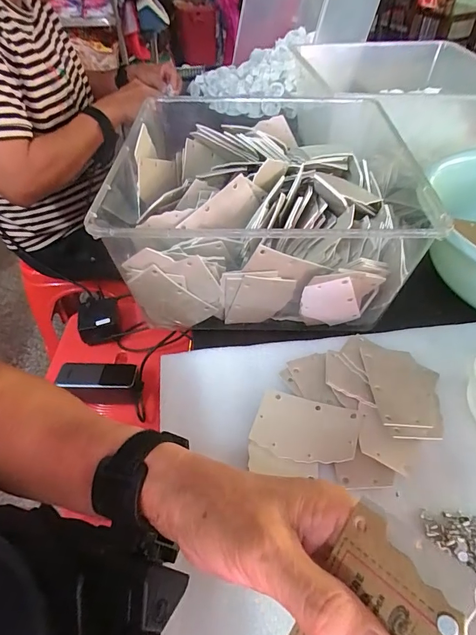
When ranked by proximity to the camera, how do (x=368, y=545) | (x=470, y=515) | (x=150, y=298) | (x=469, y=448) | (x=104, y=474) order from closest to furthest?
1. (x=368, y=545)
2. (x=104, y=474)
3. (x=470, y=515)
4. (x=469, y=448)
5. (x=150, y=298)

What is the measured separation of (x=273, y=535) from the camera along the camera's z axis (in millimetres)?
169

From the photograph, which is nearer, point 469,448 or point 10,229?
point 469,448

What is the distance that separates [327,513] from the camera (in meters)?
0.181

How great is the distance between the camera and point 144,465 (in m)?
0.228

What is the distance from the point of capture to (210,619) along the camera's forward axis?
252 mm

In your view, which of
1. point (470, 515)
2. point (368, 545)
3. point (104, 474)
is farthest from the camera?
point (470, 515)

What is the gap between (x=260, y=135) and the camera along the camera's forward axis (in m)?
0.466

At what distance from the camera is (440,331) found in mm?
415

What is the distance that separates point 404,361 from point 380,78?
0.745 metres

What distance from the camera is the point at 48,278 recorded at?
994 millimetres

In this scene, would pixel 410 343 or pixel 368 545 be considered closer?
pixel 368 545

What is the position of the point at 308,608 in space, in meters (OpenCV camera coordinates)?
(0.027, 0.112, 0.150)

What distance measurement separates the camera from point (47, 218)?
0.831 metres

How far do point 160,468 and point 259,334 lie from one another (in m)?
0.220

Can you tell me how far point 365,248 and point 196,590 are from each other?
0.337 m

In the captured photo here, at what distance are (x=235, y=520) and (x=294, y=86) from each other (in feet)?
2.798

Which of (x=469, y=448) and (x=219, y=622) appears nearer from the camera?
(x=219, y=622)

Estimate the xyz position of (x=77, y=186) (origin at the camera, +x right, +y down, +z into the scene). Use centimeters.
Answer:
(-34.0, -27.7, 82.6)

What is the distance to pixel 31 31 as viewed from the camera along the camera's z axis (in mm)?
759

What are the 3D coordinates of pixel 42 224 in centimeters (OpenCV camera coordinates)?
(-41.5, -19.8, 82.8)

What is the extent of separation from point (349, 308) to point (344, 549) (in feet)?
0.836

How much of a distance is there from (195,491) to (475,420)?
258 mm
